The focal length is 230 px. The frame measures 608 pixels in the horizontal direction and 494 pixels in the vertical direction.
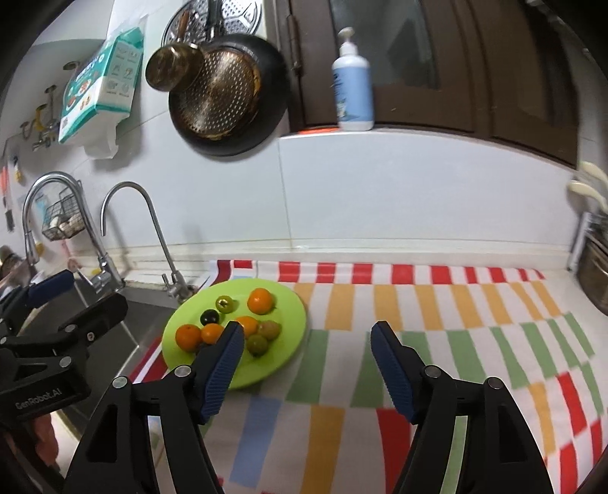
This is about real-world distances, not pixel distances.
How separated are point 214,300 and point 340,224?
0.838 feet

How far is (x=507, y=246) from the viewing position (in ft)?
1.159

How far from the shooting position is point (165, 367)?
26.6 cm

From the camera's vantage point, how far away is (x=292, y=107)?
1.196 feet

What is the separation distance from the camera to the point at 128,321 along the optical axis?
1.258 ft

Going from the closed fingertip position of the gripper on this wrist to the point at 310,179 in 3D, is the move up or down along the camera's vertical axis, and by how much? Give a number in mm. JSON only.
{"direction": "up", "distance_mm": 172}

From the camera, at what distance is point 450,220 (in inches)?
14.26

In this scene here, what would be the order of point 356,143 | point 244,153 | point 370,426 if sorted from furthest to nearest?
point 244,153 > point 356,143 > point 370,426

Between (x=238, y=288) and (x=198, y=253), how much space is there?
157 mm

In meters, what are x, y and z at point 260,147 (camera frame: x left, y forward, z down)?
(0.078, 0.353, -0.190)

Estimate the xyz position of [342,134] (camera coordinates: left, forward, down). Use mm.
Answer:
(-55, 323, -197)

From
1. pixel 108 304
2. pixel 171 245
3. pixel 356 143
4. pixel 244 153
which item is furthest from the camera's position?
pixel 171 245

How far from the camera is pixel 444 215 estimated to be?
360 mm

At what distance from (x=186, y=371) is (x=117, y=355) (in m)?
0.407

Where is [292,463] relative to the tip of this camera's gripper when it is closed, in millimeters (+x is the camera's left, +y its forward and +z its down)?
(16, 32, 155)

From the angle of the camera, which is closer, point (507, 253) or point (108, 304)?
point (108, 304)

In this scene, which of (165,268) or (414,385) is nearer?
(414,385)

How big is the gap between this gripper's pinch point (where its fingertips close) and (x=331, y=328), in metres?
0.200

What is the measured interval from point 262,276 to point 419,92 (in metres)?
0.468

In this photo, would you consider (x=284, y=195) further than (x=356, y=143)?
Yes

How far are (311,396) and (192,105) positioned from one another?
1.469 ft

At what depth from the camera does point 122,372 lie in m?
0.264

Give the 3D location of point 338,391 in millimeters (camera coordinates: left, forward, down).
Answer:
(-34, 232, 145)

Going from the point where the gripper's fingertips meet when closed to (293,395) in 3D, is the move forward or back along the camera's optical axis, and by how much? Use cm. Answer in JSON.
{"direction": "forward", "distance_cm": 10.3}

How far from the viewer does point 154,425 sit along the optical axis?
18.3 cm

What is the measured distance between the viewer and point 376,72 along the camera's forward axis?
312 mm

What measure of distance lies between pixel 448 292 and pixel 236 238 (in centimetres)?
41.0
